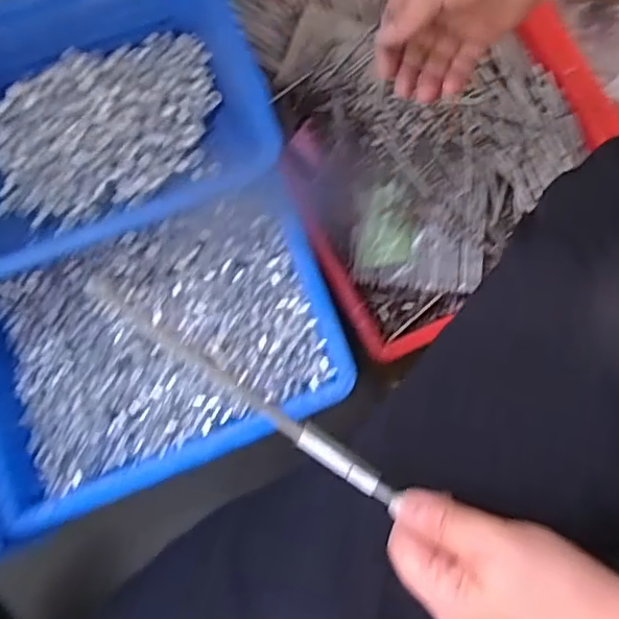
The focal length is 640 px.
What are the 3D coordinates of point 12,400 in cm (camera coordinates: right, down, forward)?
(-26.2, 7.6, 61.7)

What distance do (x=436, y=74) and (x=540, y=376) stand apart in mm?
226

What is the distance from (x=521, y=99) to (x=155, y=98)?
36.5cm

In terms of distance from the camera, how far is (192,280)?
23.73 inches

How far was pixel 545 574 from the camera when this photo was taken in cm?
32.2

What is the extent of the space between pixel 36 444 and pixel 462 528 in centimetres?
41.3

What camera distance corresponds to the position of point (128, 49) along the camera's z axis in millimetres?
601

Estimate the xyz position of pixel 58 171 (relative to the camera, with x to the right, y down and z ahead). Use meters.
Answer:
(-0.222, -0.126, 0.586)

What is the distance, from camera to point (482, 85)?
0.623m

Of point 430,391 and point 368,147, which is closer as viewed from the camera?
point 430,391

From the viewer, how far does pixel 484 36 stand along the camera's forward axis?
1.395 ft

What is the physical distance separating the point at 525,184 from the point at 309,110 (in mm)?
238

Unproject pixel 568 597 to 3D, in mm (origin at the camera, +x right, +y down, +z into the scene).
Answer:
(124, 135, 315)

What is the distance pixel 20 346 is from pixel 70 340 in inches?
1.88

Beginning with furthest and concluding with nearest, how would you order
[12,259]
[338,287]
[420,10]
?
1. [338,287]
2. [12,259]
3. [420,10]

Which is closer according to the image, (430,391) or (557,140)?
(430,391)

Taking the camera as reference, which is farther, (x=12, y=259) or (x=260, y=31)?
(x=260, y=31)

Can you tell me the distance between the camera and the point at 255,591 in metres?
0.481

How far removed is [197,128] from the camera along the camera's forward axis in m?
0.597

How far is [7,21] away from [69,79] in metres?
0.066

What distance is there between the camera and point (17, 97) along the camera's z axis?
1.959 ft

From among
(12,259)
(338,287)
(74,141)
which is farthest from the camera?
(338,287)

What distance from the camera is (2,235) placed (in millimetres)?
598
